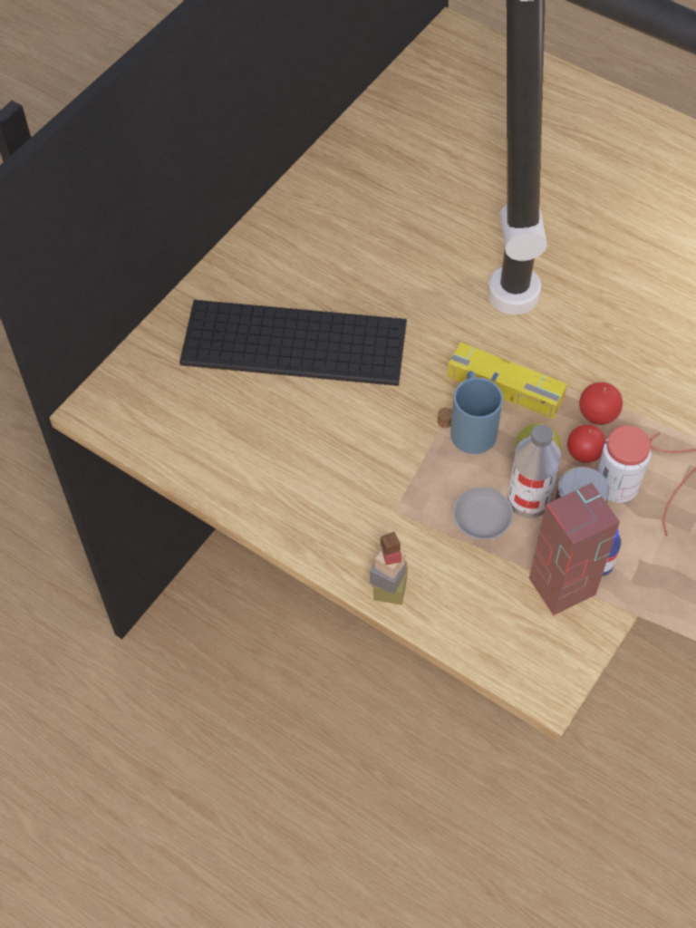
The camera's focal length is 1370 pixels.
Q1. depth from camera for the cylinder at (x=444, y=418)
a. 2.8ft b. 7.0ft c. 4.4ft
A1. b

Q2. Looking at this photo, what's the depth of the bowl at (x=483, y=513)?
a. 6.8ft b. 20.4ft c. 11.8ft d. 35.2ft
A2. a

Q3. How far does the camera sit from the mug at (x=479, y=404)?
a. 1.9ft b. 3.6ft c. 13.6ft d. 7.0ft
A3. d

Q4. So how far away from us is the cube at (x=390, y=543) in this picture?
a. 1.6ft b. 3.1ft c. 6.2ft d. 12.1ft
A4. c

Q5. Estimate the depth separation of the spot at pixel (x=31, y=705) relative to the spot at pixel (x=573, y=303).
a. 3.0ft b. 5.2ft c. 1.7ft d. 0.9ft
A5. c

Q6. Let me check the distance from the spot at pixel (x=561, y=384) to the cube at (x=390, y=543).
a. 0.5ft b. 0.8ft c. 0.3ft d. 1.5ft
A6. d

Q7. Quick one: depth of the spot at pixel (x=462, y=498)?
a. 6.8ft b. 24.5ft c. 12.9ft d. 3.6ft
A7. a

